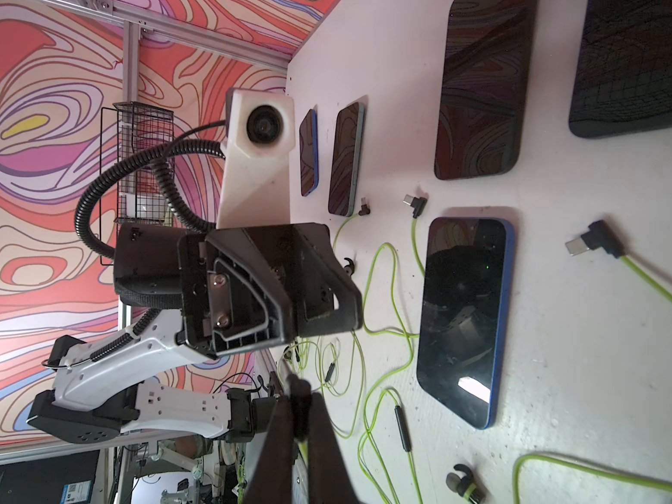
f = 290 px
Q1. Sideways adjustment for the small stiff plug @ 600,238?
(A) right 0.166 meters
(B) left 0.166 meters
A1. (A)

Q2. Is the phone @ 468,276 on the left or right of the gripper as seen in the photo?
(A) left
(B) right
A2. (B)

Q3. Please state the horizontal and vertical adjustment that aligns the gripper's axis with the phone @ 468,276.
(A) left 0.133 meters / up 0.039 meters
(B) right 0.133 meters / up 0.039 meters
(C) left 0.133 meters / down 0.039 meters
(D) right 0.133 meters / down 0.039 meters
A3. (D)

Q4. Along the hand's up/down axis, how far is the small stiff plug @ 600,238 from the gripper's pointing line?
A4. up 0.018 meters

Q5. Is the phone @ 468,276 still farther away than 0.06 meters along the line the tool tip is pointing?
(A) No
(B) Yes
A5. (B)

